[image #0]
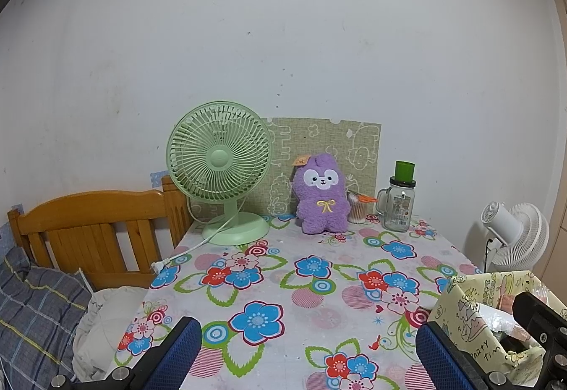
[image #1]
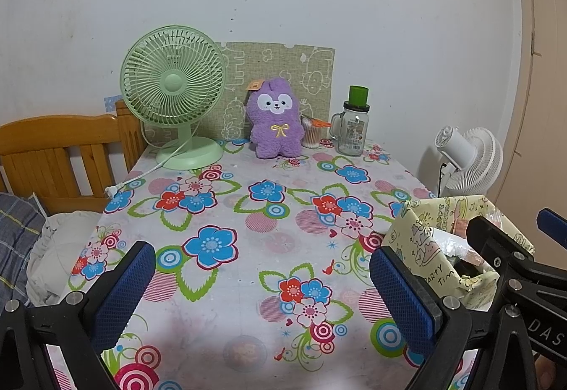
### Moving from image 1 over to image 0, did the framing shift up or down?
up

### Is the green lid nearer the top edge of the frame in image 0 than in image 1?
no

